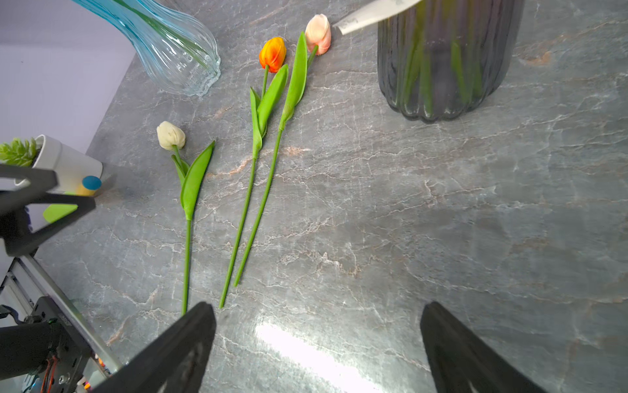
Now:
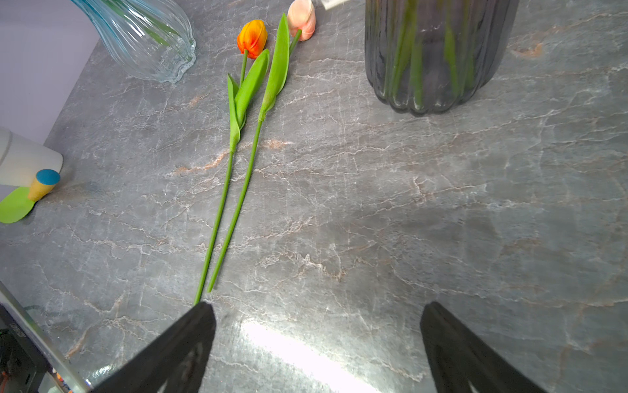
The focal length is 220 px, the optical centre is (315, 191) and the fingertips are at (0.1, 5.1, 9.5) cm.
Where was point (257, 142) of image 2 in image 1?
[277, 149]
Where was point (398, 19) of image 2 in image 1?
[408, 34]
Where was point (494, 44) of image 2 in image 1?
[499, 55]
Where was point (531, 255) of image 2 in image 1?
[539, 254]
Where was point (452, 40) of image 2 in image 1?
[458, 52]
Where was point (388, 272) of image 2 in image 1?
[401, 269]
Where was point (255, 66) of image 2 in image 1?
[276, 79]
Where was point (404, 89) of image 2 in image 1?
[415, 98]
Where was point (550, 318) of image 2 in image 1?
[558, 314]
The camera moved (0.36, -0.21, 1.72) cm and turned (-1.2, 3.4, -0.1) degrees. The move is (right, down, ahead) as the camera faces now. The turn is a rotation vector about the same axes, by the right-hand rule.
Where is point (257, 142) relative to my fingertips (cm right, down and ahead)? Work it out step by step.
Match in image 1: (277, 149)
Lens distortion: small
Without the rotation = (277, 149) rotated by (1.2, -3.4, 0.1) degrees = (263, 144)
Shift in x = 263 − 257 = 6 px, too small to triangulate
Estimated depth ≈ 24.8 cm
Right of the camera ≈ -6.6 cm
Down from the camera ≈ -5.1 cm
Offset = (right, down, depth) − fingertips = (-6.6, -5.1, 24.8) − (0.1, 5.1, 9.5) = (-6.7, -10.2, 15.3) cm
Would closing now pinch that exact spot? no
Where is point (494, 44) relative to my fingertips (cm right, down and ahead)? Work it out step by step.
Match in image 1: (499, 55)
Lens distortion: small
Without the rotation = (499, 55) rotated by (1.2, -3.4, 0.1) degrees = (480, 55)
Shift in x = 480 − 494 = -14 px
Pixels from centre = 480 − 315 = 165 px
Depth = (focal length × move right − pixels from centre × move ahead) / shift = (220 × 0.36 − 165 × 1.72) / (-14) = (79.2 − 283.8) / (-14) = -204.6 / (-14) = 14.6 cm
Right of the camera ≈ 11.9 cm
Down from the camera ≈ -9.1 cm
Offset = (right, down, depth) − fingertips = (11.9, -9.1, 14.6) − (0.1, 5.1, 9.5) = (11.8, -14.2, 5.1) cm
Would closing now pinch that exact spot? no
